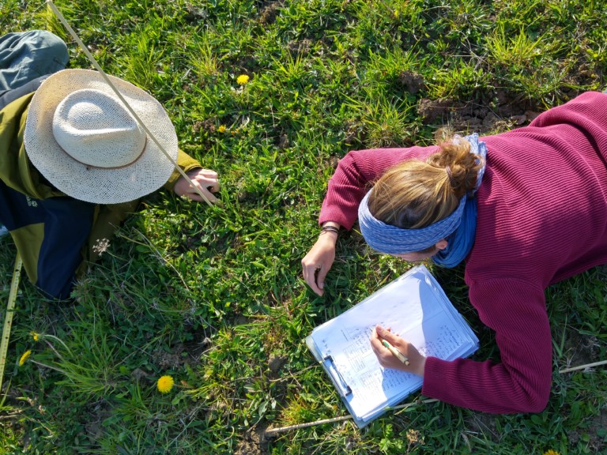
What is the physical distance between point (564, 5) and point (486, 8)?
1.50ft

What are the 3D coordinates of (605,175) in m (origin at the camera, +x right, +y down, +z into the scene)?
(1.32, -0.23, 2.08)

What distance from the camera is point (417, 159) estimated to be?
6.53ft

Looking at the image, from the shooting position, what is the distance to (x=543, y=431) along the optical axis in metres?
2.35

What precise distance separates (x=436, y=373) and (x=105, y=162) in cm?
190

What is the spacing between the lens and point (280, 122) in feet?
10.1

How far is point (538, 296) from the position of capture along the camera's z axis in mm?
1983

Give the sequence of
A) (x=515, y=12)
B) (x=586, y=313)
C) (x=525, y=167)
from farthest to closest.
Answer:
(x=515, y=12) → (x=586, y=313) → (x=525, y=167)

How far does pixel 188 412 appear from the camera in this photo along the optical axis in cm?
258

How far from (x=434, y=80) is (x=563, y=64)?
781mm

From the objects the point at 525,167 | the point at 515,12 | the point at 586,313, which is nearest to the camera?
the point at 525,167

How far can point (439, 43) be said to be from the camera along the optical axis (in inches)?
119

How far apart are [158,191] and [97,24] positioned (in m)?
1.48

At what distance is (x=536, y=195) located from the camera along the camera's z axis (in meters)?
1.94

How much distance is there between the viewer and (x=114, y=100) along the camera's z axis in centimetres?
238

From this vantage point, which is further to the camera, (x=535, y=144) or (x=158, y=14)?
(x=158, y=14)

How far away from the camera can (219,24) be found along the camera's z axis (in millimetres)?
3297

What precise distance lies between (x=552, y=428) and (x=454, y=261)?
1.05m

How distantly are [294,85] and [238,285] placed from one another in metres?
1.36

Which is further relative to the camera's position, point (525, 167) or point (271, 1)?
point (271, 1)

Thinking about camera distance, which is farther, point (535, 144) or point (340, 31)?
point (340, 31)

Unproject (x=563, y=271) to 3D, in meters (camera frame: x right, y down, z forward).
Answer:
(1.30, 0.22, 2.37)

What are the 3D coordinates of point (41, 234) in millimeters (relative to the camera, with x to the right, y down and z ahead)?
(-1482, 38, 2689)
